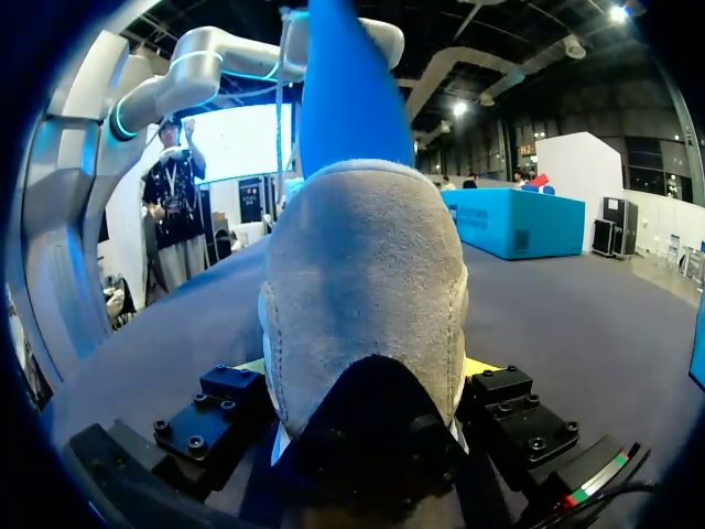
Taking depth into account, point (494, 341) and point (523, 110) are 710.6cm apart.
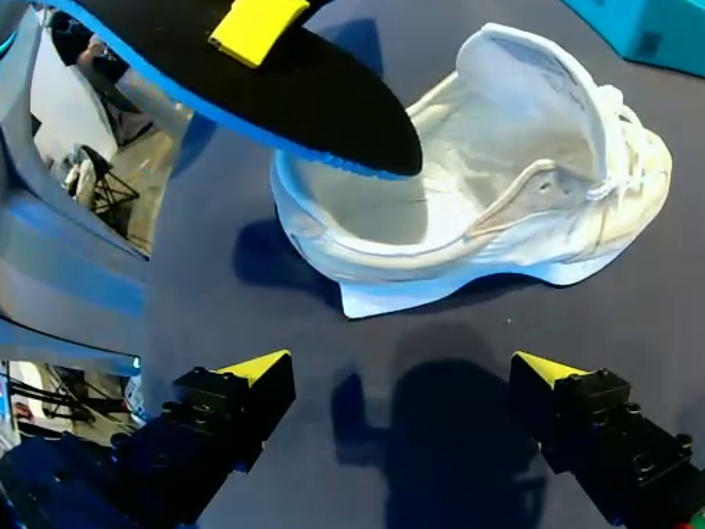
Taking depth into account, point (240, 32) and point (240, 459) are 13.2cm apart.
